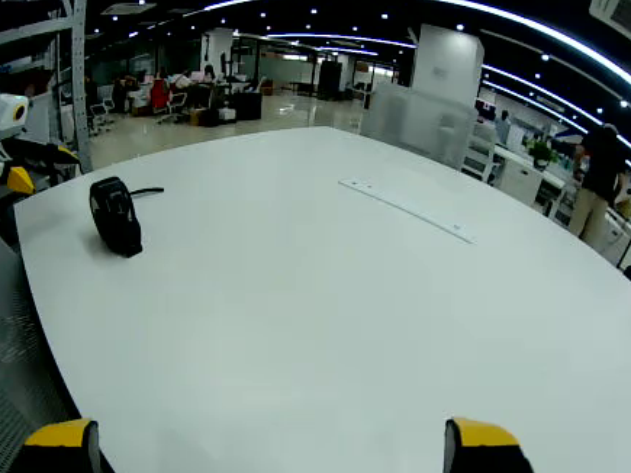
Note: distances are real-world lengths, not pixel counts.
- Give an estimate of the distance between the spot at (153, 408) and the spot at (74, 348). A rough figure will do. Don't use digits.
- One hundred six millimetres
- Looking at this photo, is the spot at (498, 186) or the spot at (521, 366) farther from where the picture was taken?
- The spot at (498, 186)
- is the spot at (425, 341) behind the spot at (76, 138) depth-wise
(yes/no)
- No
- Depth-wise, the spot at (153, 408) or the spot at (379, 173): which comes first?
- The spot at (153, 408)
